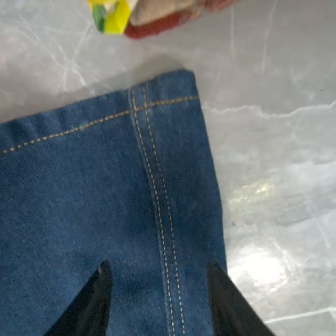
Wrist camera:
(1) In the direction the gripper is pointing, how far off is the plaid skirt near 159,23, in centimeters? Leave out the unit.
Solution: 6.1
